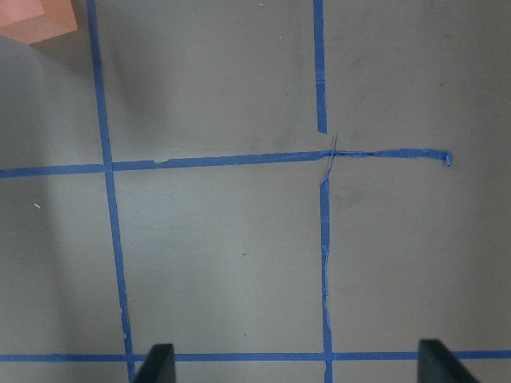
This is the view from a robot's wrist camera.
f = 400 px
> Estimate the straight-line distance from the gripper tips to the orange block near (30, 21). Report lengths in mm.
399
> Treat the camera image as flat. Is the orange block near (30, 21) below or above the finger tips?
above
